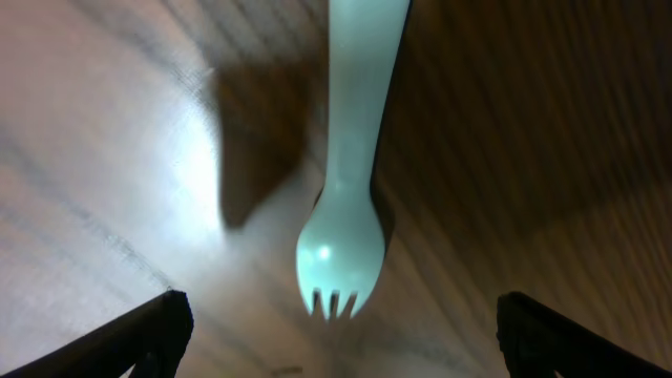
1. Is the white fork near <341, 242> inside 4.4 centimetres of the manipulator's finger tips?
Yes.
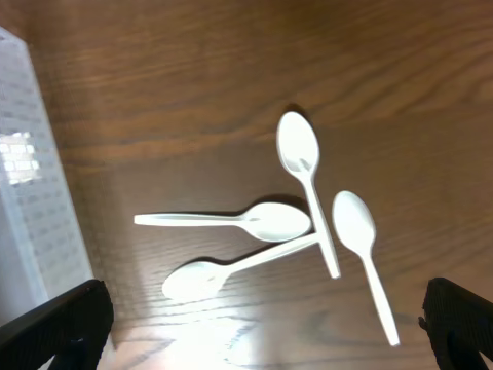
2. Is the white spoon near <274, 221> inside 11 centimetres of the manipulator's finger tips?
No.
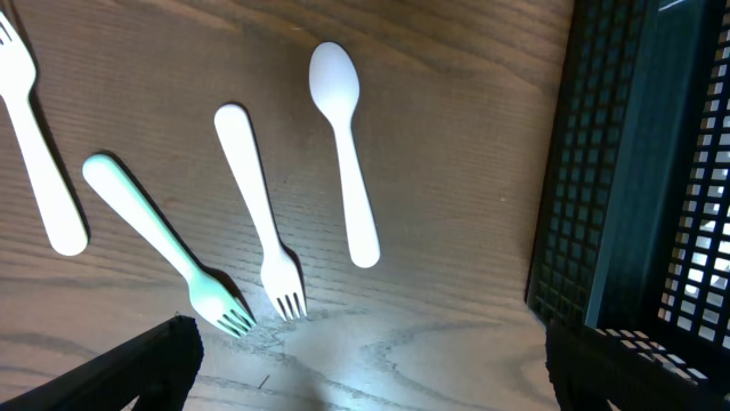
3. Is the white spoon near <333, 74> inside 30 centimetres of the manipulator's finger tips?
Yes.
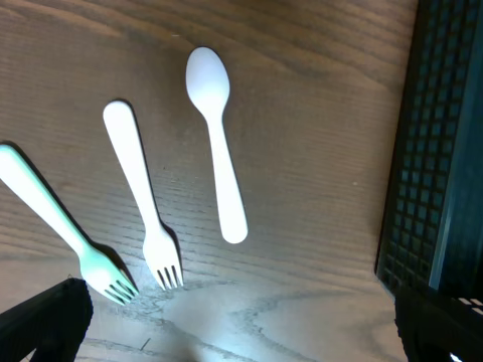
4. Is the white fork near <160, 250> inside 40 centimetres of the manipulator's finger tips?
Yes.
